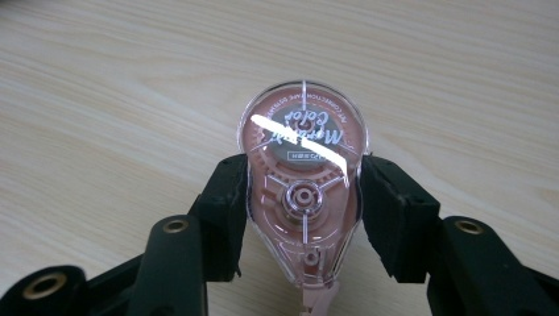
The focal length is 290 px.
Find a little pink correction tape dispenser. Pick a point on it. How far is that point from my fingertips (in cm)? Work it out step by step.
Where the fingertips would meet: pixel (301, 174), depth ≈ 11.2 cm
Little pink correction tape dispenser: pixel (301, 127), depth ≈ 9.1 cm
Forward = object depth - fingertip depth = 9.1 - 11.2 = -2.1 cm
Right of the fingertips ≈ -0.2 cm
Down from the fingertips ≈ -1.6 cm
Total distance = sqrt(forward^2 + right^2 + down^2) = sqrt((-2.1)^2 + (-0.2)^2 + (-1.6)^2) = 2.6 cm
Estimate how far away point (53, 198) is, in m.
0.143
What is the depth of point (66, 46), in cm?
19.9
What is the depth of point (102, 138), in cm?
16.2
